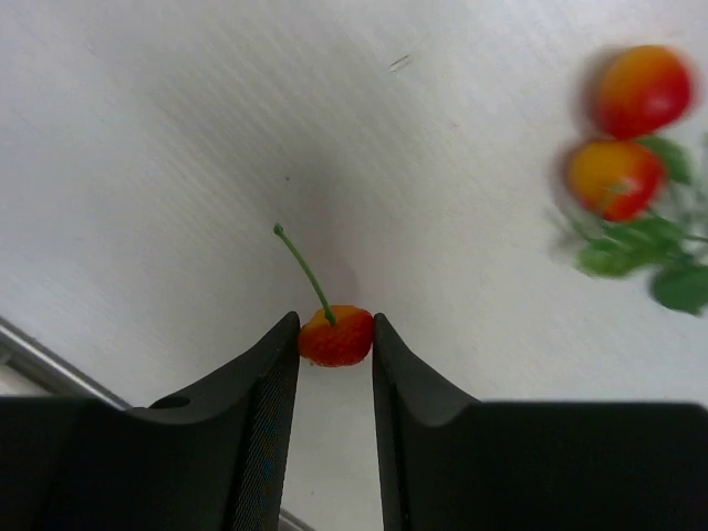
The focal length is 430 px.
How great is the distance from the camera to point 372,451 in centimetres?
22.2

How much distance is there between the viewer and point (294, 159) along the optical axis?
0.495 feet

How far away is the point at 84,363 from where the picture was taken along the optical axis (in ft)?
0.687

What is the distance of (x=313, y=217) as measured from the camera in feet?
0.528

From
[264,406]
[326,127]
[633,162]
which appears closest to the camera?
[264,406]

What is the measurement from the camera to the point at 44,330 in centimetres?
20.1

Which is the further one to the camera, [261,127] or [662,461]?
[261,127]

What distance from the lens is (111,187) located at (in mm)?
162

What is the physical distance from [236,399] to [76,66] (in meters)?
0.133

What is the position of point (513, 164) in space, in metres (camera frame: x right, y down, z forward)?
(0.054, -0.036, 0.145)

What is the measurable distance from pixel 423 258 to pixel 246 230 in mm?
68

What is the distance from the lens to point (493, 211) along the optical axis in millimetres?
153

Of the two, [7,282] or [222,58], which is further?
[7,282]

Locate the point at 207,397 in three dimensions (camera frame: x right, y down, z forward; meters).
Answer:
(-0.026, 0.022, 0.077)

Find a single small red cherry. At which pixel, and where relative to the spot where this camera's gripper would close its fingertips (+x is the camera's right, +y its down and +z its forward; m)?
[337, 337], offset (0.001, 0.005, -0.009)

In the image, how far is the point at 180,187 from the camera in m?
0.159

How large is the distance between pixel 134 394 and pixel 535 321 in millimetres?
194

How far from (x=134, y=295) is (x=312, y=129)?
0.108 m
